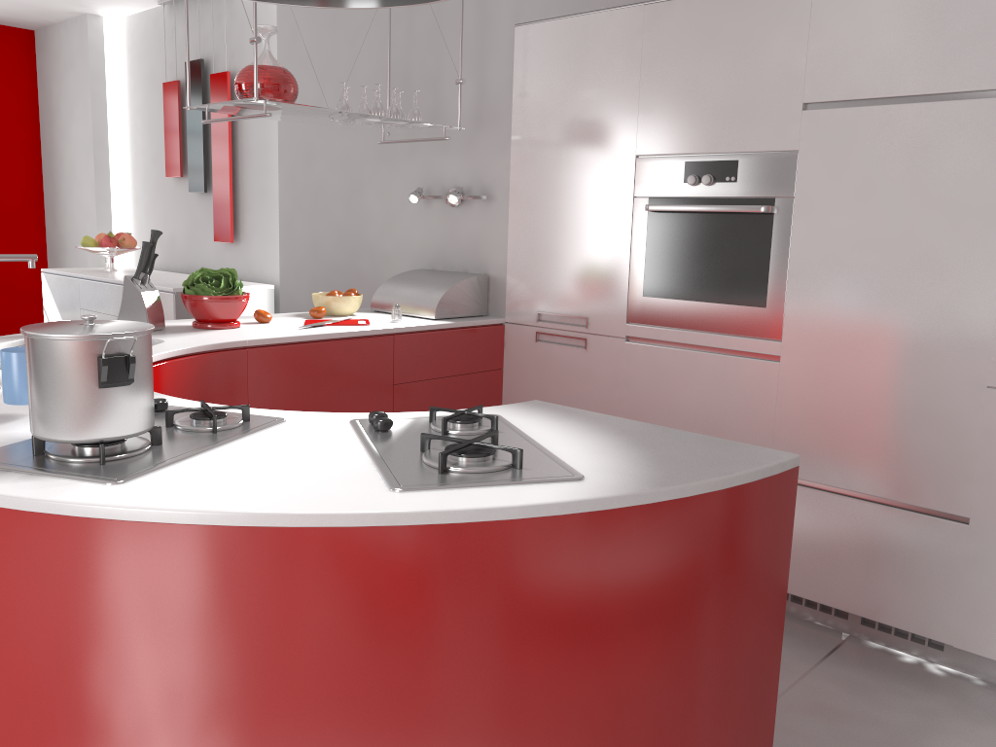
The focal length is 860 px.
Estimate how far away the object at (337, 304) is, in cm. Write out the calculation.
Edge pixels: (312, 299), (361, 302)
Real size ≈ 20.1 cm
Size in the image = √((361 − 312)² + (302 − 299)²) = 49 px
Distance = focal length × real size / size in the image = 860 × 20.1 / 49 = 352.8 cm
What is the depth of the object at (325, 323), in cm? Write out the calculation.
Edge pixels: (304, 324), (358, 322)
Real size ≈ 19.7 cm
Size in the image = √((358 − 304)² + (324 − 322)²) = 54 px
Distance = focal length × real size / size in the image = 860 × 19.7 / 54 = 313.7 cm
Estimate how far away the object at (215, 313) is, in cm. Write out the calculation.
Edge pixels: (181, 297), (249, 296)
Real size ≈ 23.6 cm
Size in the image = √((249 − 181)² + (297 − 296)²) = 68 px
Distance = focal length × real size / size in the image = 860 × 23.6 / 68 = 298.5 cm
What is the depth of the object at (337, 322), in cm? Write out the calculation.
Edge pixels: (303, 324), (369, 321)
Real size ≈ 24.5 cm
Size in the image = √((369 − 303)² + (324 − 321)²) = 66 px
Distance = focal length × real size / size in the image = 860 × 24.5 / 66 = 319.2 cm
